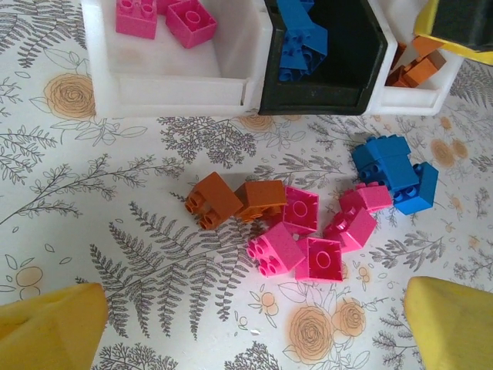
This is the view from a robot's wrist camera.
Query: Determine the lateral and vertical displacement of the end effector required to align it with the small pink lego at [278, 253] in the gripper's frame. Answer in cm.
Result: The sideways and vertical offset from the gripper's axis to the small pink lego at [278, 253] is 1.8 centimeters right and 6.1 centimeters down.
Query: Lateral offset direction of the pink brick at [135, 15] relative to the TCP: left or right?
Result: It's left for the pink brick at [135, 15].
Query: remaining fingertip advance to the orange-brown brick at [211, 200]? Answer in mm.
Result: 108 millimeters along the approach axis.
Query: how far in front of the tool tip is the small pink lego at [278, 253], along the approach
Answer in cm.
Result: 9.6 centimeters or so.
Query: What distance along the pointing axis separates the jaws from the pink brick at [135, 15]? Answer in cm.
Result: Roughly 20.9 centimeters ahead of the tips.
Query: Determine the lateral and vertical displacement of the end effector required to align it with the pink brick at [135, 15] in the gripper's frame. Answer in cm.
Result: Aligning the claw with the pink brick at [135, 15] in the gripper's own frame takes 9.5 centimeters left and 9.1 centimeters up.
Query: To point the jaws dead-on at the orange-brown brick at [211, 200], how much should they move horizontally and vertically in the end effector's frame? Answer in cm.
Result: To line the gripper up with the orange-brown brick at [211, 200] in its own frame, it should move 2.8 centimeters left and 2.5 centimeters down.
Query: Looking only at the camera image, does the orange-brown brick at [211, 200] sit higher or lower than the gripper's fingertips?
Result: The orange-brown brick at [211, 200] is higher in the camera image.
